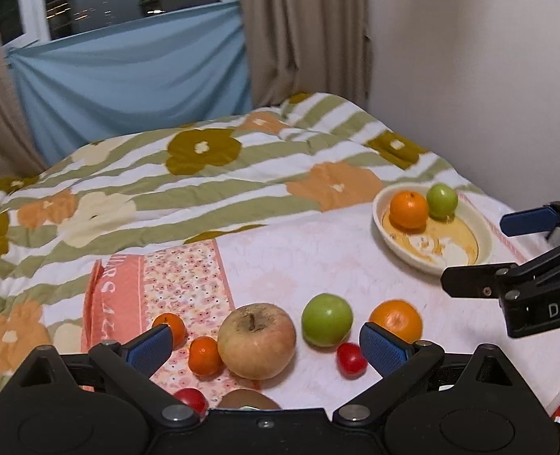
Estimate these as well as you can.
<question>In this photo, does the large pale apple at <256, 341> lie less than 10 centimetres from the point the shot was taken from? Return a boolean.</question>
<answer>False</answer>
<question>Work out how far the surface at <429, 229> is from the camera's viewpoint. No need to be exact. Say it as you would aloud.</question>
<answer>Forty-two centimetres</answer>
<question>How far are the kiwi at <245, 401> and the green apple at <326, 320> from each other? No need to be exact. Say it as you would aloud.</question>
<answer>Eleven centimetres</answer>
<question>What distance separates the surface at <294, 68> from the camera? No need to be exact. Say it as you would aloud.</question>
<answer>One hundred twenty centimetres</answer>
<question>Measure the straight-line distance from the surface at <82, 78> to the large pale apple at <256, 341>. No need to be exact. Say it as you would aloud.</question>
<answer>One hundred forty-eight centimetres</answer>
